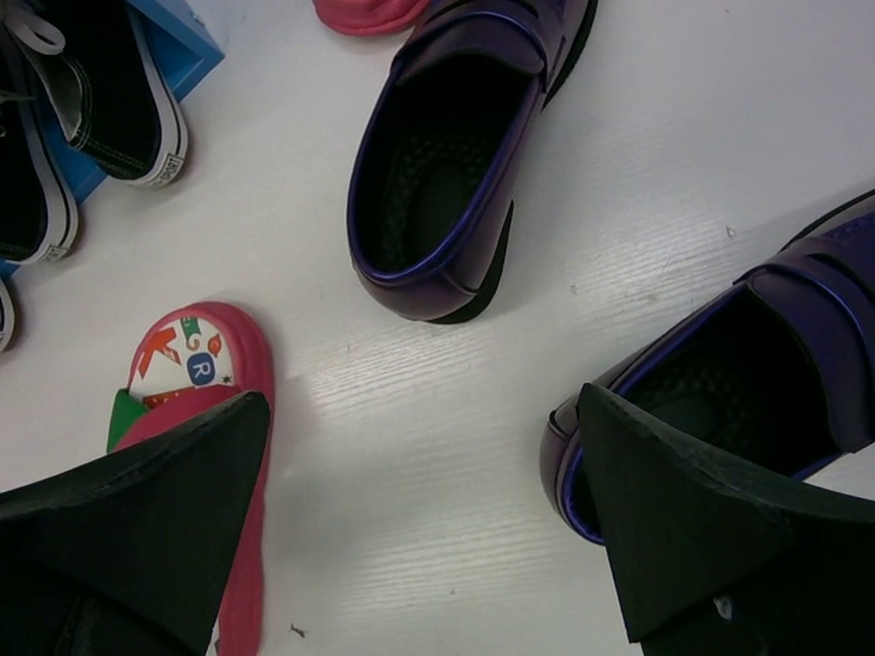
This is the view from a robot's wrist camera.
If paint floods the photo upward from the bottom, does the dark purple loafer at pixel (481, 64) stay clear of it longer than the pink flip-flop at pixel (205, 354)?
yes
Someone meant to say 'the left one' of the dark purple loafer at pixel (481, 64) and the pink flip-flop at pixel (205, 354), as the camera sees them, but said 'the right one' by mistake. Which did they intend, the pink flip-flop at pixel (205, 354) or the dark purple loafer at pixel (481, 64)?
the pink flip-flop
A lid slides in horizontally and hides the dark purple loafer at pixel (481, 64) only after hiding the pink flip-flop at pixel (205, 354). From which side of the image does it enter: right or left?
left
